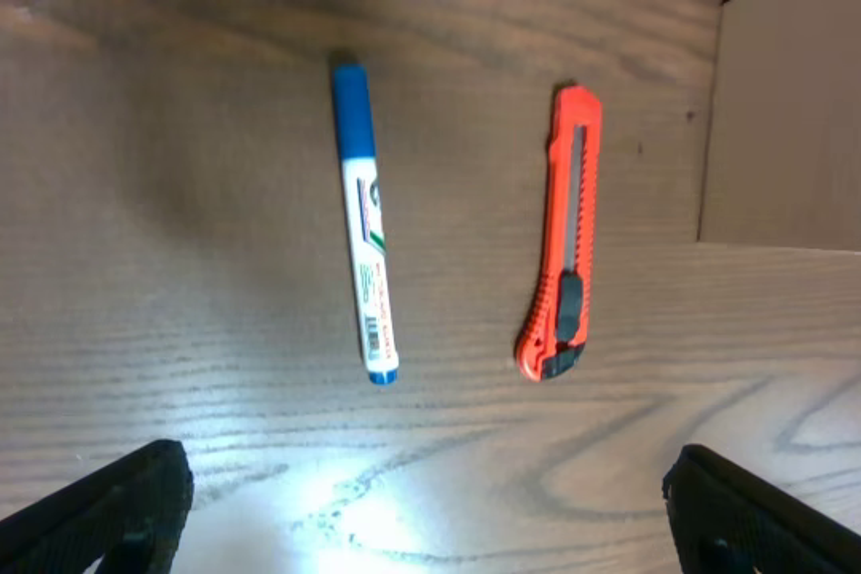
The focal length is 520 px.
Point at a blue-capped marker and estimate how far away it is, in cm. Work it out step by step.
Position in the image: (354, 134)
Edges: (347, 66), (383, 384)
Apparent size = sqrt((383 - 347)^2 + (384 - 66)^2) = 320 px
Actual size: about 13.8 cm
Distance = focal length * actual size / apparent size = 520 * 13.8 / 320 = 22.4 cm
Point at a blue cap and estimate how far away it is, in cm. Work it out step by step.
Position in the image: (351, 102)
Edges: (348, 66), (357, 156)
Apparent size = sqrt((357 - 348)^2 + (156 - 66)^2) = 90 px
Actual size: about 3.8 cm
Distance = focal length * actual size / apparent size = 520 * 3.8 / 90 = 22.0 cm
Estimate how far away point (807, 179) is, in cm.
23.6
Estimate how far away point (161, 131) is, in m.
0.207
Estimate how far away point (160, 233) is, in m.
0.211
